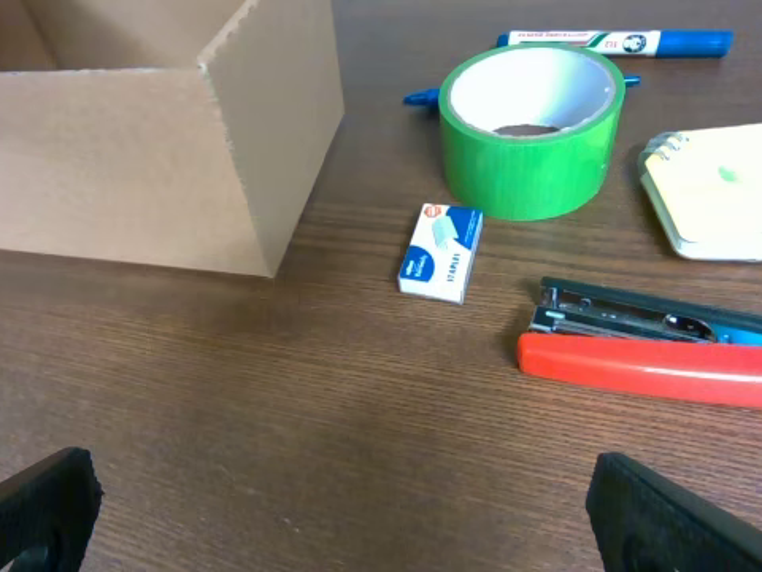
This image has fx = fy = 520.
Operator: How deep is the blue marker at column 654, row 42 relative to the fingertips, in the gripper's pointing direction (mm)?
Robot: 290 mm.
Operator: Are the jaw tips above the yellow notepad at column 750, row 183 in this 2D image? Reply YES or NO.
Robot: NO.
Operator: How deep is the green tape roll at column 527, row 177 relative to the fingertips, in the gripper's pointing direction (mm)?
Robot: 180 mm.
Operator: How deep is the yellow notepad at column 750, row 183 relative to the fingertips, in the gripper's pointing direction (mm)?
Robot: 165 mm.
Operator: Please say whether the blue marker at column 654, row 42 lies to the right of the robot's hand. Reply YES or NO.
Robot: YES.
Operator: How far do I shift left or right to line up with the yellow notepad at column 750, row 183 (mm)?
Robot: Right by 188 mm.
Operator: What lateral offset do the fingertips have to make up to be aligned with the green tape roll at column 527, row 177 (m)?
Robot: Right by 0.089 m.
